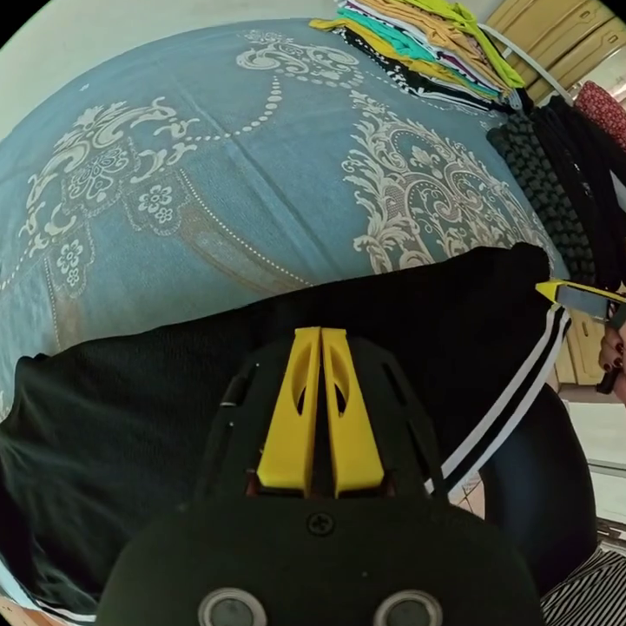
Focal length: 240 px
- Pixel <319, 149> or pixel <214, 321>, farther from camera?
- In this photo, of pixel <319, 149> and pixel <214, 321>, the more distant one is pixel <319, 149>.
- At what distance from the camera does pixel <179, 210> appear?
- Pixel <179, 210> has a depth from the camera of 22.4 cm.
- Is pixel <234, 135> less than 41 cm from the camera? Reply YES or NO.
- YES
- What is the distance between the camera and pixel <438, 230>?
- The camera's distance to pixel <438, 230> comes out to 28.0 cm.
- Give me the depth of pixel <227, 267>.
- Pixel <227, 267> lies at roughly 22.0 cm from the camera.
